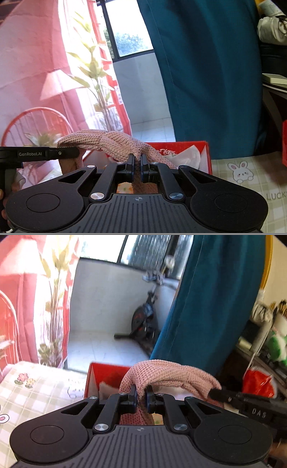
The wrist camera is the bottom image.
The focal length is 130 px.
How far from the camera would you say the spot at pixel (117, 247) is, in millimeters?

1375 millimeters

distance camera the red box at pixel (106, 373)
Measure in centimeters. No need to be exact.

30 centimeters

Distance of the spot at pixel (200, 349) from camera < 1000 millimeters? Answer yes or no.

yes

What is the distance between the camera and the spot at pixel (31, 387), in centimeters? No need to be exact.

28 centimeters

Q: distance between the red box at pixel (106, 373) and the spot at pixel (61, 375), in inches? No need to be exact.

8 inches

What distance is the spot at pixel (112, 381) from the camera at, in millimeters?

307 millimeters

